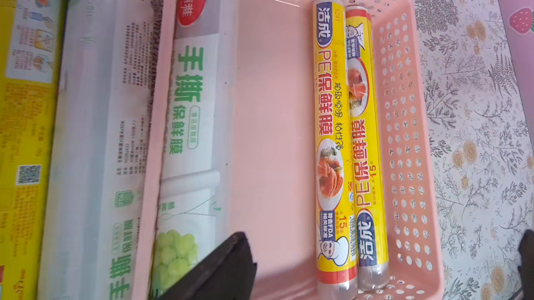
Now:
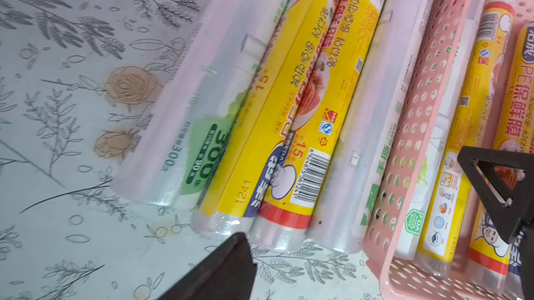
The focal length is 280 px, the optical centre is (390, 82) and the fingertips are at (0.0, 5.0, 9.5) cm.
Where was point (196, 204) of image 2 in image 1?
out of view
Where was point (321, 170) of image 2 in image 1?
out of view
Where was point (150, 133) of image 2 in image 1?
out of view
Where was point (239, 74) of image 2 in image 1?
out of view
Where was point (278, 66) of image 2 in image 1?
out of view
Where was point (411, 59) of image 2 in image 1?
[123, 127]
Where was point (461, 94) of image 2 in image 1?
[235, 128]
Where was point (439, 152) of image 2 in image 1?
[215, 215]
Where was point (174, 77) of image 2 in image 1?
out of view
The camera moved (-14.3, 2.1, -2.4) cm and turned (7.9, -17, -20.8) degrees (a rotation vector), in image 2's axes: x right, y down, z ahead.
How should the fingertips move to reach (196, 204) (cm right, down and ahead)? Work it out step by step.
Match in image 1: out of view, so can't triangulate
Depth by eye ≈ 18.8 cm
Right of the camera ≈ -13.0 cm
Down from the camera ≈ 7.7 cm
From the fingertips = (right, down, depth) − fingertips = (-13.0, 7.7, 18.8) − (0.0, 5.0, 9.5) = (-13.0, 2.7, 9.3) cm
Between the fingers? no
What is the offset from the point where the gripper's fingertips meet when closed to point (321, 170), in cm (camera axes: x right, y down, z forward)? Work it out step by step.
Match in image 1: out of view, so can't triangulate
Depth by eye ≈ 22.1 cm
Right of the camera ≈ -5.5 cm
Down from the camera ≈ 6.4 cm
From the fingertips = (right, down, depth) − fingertips = (-5.5, 6.4, 22.1) − (0.0, 5.0, 9.5) = (-5.5, 1.4, 12.6) cm
Between the fingers? no
